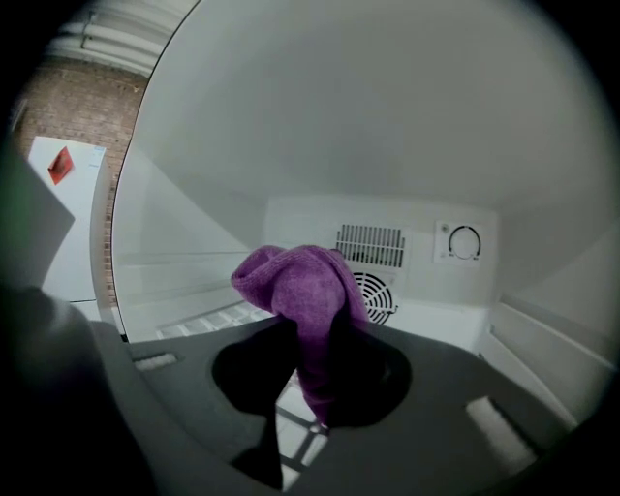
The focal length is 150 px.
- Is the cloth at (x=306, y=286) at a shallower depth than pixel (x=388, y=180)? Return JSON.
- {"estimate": true}
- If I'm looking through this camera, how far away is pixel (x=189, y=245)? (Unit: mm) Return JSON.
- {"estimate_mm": 141}
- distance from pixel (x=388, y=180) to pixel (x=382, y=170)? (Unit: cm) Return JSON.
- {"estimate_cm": 2.0}
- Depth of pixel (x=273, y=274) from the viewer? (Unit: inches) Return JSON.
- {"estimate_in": 3.7}
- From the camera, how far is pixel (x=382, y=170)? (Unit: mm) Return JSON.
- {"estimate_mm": 106}
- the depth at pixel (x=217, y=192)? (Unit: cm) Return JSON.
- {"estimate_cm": 16.1}
